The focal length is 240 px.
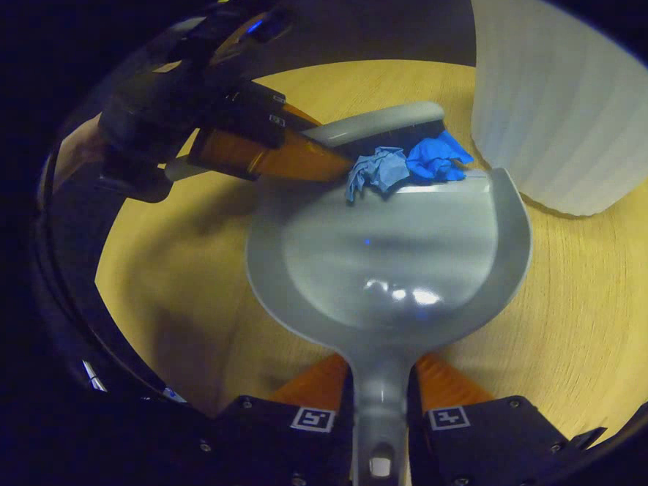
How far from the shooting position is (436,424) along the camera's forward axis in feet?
0.176

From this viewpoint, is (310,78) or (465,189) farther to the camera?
(310,78)

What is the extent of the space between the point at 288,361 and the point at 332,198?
17.9 cm

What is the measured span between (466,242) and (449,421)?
15.1 centimetres

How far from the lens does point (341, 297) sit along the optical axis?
0.183 meters

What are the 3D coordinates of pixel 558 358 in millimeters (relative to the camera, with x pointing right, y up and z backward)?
(203, -123, -105)

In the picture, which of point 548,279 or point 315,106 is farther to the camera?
point 315,106

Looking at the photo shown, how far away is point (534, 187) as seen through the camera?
137 mm

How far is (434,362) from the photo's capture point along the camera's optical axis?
4.34 inches

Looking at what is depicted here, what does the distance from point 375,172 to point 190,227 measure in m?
0.299

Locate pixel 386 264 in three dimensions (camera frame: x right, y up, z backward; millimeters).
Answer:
(50, -20, -182)

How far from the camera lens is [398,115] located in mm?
162

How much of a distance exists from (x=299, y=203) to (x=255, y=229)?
52mm

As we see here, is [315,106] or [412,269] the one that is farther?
[315,106]

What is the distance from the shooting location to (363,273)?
0.186 m

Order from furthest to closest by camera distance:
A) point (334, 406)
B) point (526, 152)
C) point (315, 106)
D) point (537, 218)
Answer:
1. point (315, 106)
2. point (537, 218)
3. point (526, 152)
4. point (334, 406)

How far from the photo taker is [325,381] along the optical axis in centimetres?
10.6

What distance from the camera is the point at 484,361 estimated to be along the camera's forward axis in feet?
0.451

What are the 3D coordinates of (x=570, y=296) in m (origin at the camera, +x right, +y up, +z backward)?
(0.228, -0.058, -0.122)

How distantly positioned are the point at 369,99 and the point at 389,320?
386mm

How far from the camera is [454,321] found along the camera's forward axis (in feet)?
0.444

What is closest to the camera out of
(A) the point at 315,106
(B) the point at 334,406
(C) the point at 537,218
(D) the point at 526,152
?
(B) the point at 334,406

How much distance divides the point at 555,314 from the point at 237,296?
32.9 centimetres
